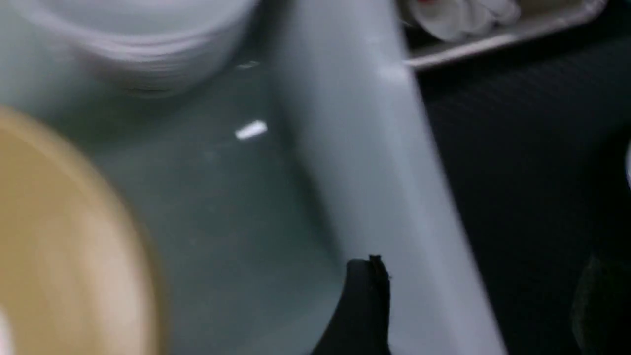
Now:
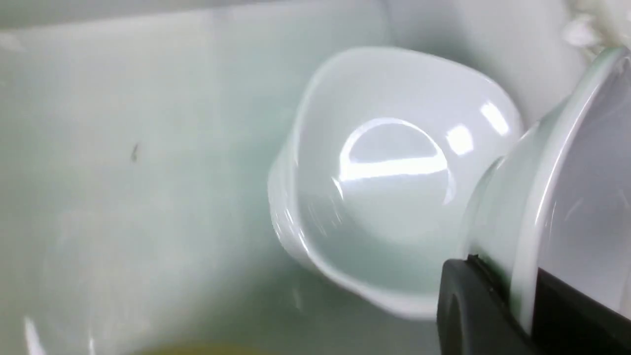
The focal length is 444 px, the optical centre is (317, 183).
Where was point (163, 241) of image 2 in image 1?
out of view
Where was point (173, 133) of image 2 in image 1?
out of view
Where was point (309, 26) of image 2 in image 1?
out of view
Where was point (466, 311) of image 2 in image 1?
on the gripper
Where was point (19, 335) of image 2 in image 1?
out of view
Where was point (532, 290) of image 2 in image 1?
on the gripper
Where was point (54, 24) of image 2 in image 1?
out of view
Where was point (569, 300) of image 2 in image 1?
on the gripper
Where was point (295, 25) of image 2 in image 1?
out of view
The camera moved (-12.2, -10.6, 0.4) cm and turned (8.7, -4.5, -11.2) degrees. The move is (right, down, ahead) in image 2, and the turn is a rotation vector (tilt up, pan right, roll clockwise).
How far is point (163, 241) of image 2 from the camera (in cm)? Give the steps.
Same point in image 1: out of view, so can't triangulate
Depth by eye ≈ 30.8 cm
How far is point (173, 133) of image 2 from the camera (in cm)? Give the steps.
Same point in image 1: out of view, so can't triangulate
Depth by eye ≈ 32.6 cm
